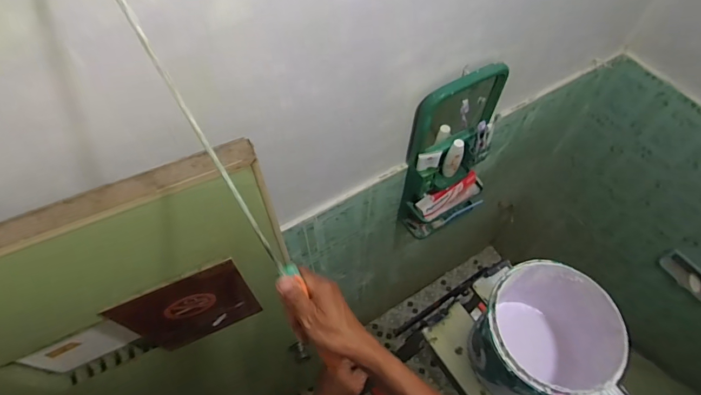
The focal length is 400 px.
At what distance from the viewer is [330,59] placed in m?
0.692

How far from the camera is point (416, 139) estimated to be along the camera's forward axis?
3.264ft

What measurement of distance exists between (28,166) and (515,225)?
2.098 metres

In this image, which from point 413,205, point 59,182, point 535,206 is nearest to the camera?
point 59,182

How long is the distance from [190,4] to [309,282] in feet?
1.153

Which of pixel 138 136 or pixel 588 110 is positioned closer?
pixel 138 136

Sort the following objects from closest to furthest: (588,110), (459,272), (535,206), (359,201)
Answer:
(359,201) → (588,110) → (535,206) → (459,272)

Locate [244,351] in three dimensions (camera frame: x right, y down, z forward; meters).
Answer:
(-0.561, 0.821, 2.165)

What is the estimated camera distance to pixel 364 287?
67.80 inches

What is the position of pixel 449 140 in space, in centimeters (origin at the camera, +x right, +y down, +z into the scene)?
(27.1, -15.6, 109.4)

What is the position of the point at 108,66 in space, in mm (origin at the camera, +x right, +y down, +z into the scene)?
(-283, -153, 486)

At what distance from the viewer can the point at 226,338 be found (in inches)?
84.28

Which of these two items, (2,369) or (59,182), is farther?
(2,369)

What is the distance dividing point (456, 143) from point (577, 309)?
1.969 ft

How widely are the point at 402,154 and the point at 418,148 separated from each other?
5.3 cm

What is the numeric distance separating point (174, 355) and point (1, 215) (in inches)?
69.57

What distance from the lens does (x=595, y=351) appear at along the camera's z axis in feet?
1.792

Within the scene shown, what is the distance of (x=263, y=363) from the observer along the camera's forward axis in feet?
7.168

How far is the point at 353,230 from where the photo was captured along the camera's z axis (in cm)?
125.3

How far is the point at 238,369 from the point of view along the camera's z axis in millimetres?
2162

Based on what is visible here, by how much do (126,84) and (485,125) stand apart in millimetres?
855

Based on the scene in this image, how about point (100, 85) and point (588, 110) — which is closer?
point (100, 85)

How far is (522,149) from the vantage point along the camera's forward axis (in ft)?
6.194
